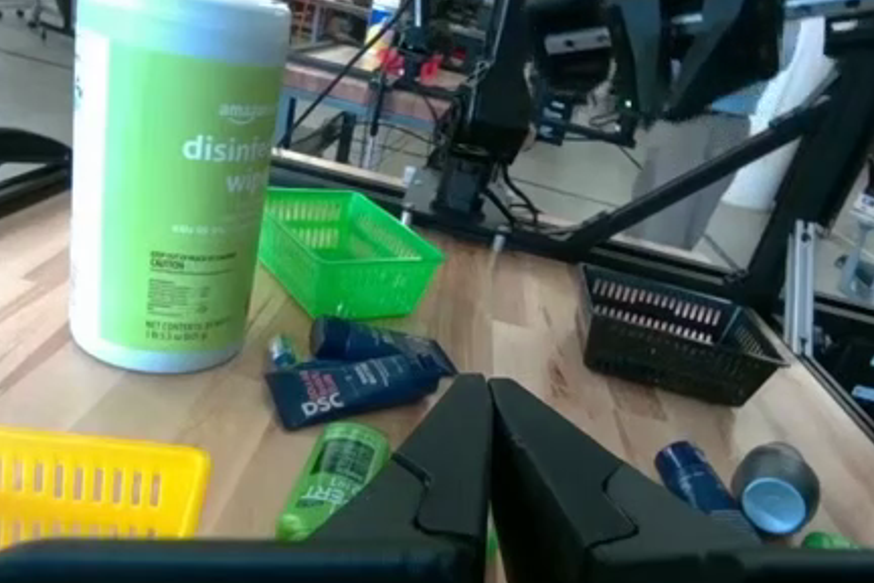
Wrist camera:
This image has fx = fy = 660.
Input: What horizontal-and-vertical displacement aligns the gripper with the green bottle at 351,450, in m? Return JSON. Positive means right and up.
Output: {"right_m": -0.048, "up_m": -0.129}
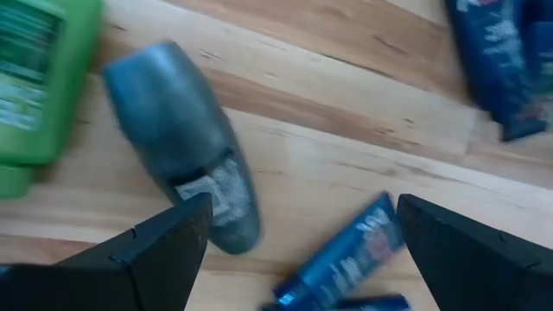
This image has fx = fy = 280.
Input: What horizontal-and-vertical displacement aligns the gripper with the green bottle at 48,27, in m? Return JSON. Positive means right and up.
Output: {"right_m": -0.104, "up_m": 0.067}
